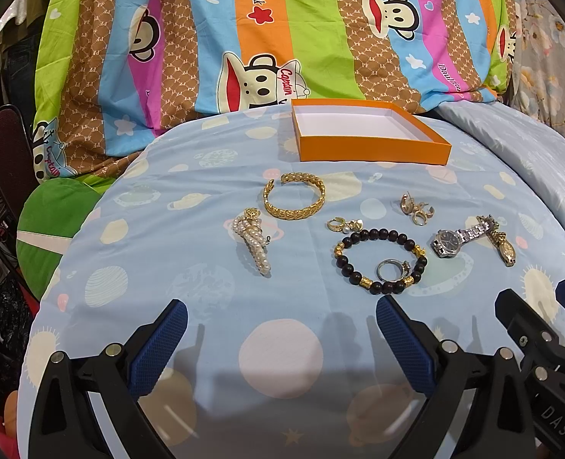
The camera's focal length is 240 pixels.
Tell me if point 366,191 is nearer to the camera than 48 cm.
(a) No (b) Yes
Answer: b
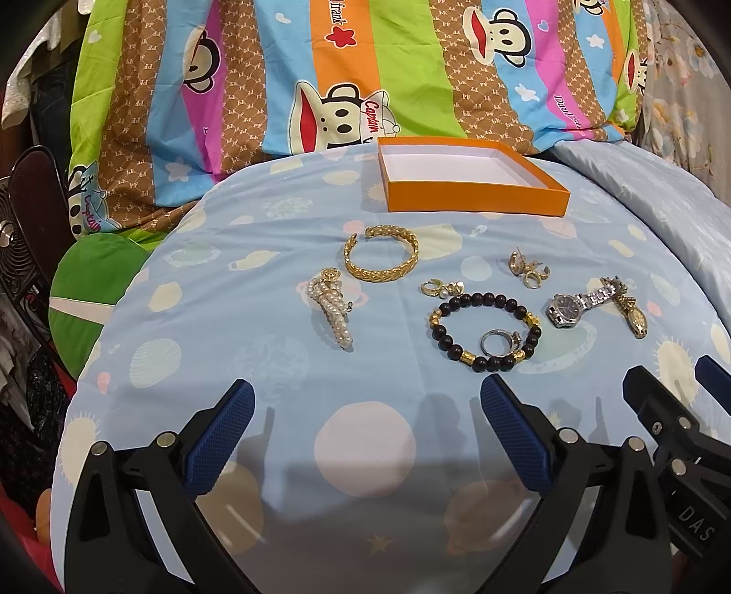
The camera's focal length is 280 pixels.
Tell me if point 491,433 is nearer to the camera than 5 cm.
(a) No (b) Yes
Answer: a
